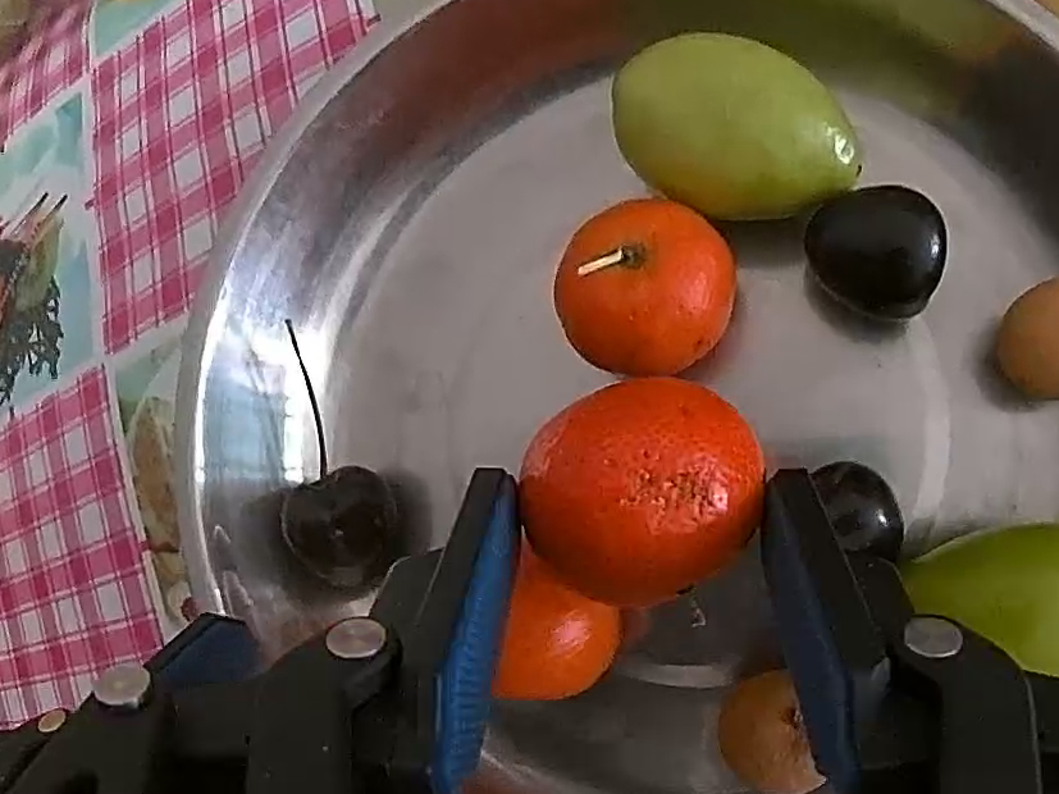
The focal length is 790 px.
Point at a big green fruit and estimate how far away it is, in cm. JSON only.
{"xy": [724, 123], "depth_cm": 15.1}
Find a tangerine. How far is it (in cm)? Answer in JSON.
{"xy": [646, 475], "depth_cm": 10.8}
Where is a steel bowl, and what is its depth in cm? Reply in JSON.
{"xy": [411, 210], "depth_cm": 19.3}
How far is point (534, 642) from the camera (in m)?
0.138
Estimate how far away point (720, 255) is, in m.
0.154
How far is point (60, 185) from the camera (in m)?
0.239
